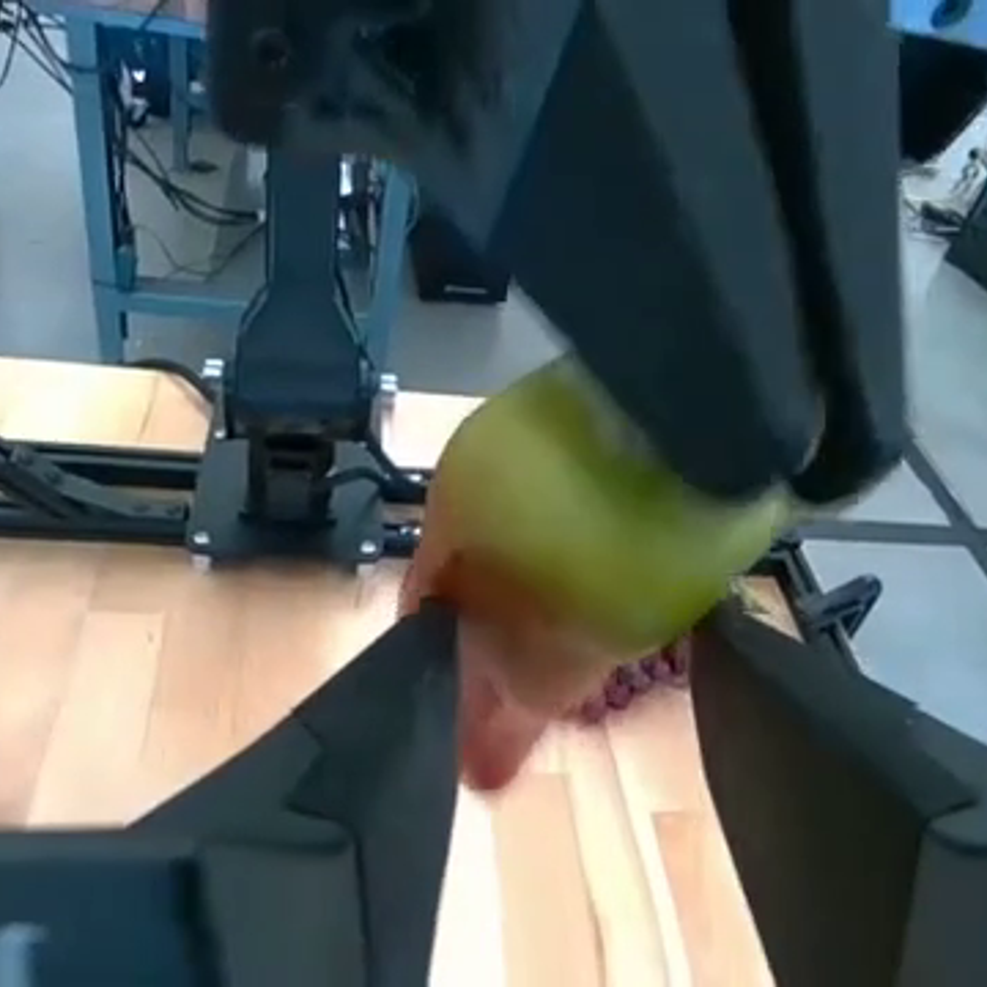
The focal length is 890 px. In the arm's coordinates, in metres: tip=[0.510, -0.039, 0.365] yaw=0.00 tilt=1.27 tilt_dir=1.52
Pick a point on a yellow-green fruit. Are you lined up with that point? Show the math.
Yellow-green fruit: at (574, 508)
Going straight down, the gripper lands at: (589, 641)
Offset right in the image ≈ -0.008 m
Offset up in the image ≈ -0.008 m (measured in the arm's xy plane; from this camera angle, the point appears above the landing spot)
Image right, in the arm's axes = (cos(yaw), sin(yaw)) = (cos(0.00), sin(0.00)) = (1.000, 0.000)
Image up, in the arm's axes = (-sin(yaw), cos(yaw)) = (0.000, 1.000)
Move = offset right × image right + offset up × image up = -0.008 × (1.000, 0.000) + (-0.008) × (0.000, 1.000) = (-0.008, -0.008) m
New position = tip + move = (0.510, -0.039) + (-0.008, -0.008) = (0.502, -0.047) m
Distance to move = √((-0.008)² + (-0.008)²) = 0.011 m
Lined up (within 0.02 m)? 0.011 < 0.02, so yes
